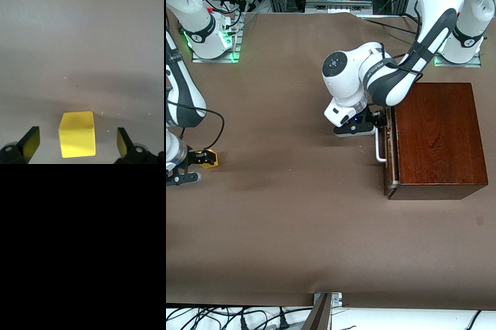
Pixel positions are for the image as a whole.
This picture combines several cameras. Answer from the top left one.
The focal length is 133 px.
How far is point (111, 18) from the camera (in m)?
0.190
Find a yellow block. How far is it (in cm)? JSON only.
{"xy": [78, 134], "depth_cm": 18.0}
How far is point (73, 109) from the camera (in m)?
0.227
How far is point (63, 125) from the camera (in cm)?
19.1
